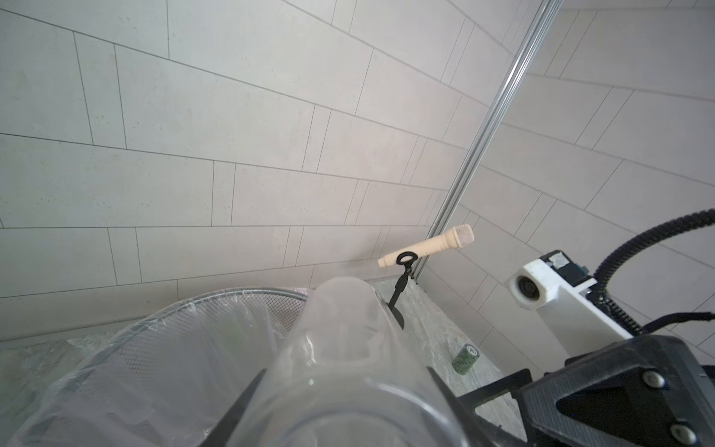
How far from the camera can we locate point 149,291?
525 millimetres

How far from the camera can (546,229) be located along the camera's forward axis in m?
0.665

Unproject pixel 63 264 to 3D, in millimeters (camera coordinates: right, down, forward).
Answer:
(-495, 49, 433)

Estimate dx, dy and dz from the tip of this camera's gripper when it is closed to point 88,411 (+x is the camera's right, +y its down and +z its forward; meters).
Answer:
(-0.174, 0.061, 0.071)

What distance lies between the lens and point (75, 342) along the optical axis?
43.7cm

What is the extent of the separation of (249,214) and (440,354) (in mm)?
587

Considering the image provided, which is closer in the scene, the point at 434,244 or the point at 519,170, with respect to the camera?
the point at 434,244

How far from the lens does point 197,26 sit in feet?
1.178

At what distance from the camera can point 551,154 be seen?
655mm

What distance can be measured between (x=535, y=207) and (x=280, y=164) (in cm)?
68.1

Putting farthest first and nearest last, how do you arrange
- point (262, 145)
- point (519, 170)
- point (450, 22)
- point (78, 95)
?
1. point (519, 170)
2. point (450, 22)
3. point (262, 145)
4. point (78, 95)

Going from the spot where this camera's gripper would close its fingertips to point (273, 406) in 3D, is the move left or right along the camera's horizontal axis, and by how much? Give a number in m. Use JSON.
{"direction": "left", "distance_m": 0.024}

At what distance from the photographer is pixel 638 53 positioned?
542 millimetres

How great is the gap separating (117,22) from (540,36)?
90.7cm

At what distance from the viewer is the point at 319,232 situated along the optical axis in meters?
0.663

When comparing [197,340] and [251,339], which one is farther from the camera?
[251,339]

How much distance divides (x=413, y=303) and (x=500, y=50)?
2.308ft

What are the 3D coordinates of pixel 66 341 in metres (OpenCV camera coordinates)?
(-0.491, 0.174, 0.434)

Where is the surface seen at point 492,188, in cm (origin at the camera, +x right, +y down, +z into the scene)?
(45.1, -13.1, 77.2)

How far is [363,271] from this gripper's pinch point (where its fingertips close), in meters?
0.741

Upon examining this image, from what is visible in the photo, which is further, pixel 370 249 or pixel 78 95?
pixel 370 249

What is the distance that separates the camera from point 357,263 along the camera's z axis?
2.623 feet

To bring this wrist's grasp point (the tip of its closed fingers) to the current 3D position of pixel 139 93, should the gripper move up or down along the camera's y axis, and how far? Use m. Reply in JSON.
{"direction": "up", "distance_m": 0.244}

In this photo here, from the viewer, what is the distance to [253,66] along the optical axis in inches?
16.29

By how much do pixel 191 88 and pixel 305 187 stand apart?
0.263 meters

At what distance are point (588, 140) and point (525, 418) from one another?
0.736 metres

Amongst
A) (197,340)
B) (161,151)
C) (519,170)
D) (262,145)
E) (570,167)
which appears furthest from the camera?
(519,170)
